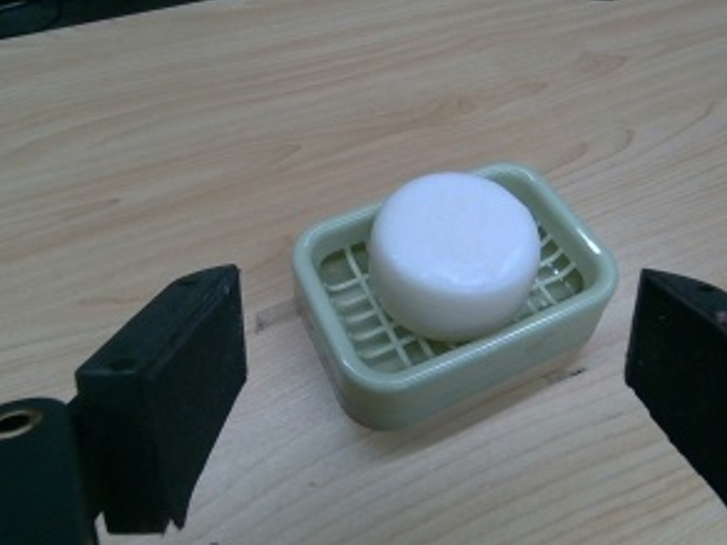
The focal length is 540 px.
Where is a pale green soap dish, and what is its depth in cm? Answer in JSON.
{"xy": [404, 374], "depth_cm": 19.0}
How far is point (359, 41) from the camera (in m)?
0.363
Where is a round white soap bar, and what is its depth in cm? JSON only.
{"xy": [454, 247], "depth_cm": 19.7}
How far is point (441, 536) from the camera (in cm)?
19.0
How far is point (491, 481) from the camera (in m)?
0.201
